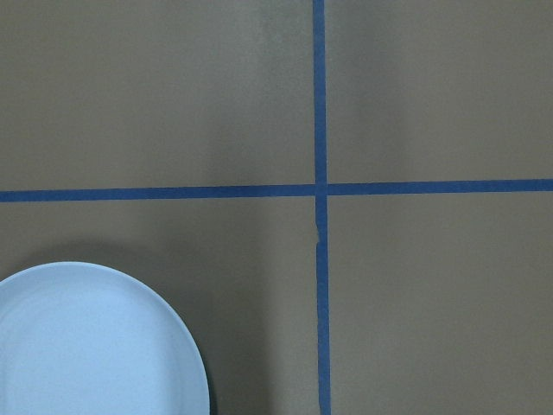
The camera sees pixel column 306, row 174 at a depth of 34.8 cm.
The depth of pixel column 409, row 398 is 33.5 cm.
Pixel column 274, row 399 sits 34.1 cm from the camera.
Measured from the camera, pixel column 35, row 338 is 35.0 cm away.
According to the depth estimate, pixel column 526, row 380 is 33.1 cm from the camera.
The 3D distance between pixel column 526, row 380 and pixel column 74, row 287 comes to 39.1 cm.
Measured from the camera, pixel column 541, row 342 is 33.2 cm away.
